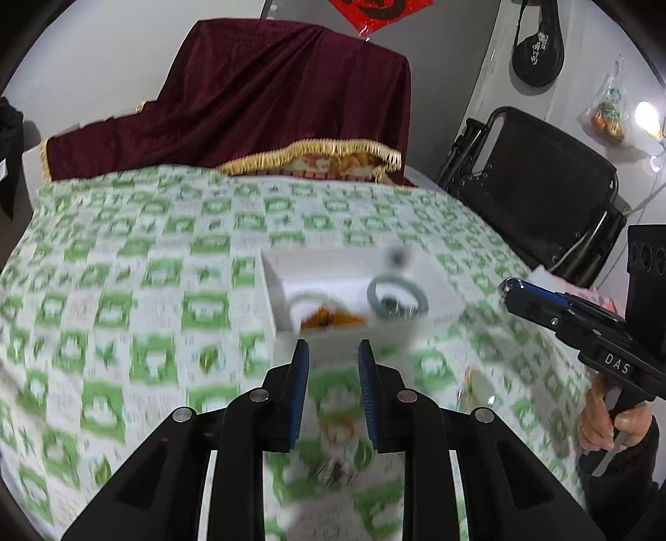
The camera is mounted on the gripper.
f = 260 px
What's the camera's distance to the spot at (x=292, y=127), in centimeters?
Roughly 38.4 centimeters.
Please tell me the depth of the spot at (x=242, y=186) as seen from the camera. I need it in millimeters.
Roughly 382 millimeters.
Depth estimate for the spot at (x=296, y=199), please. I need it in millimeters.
Roughly 383 millimeters.
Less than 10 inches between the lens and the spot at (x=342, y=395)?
Yes.
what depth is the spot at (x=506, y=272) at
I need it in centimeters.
Roughly 40.0 centimeters.
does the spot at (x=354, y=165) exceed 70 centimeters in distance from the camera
No.
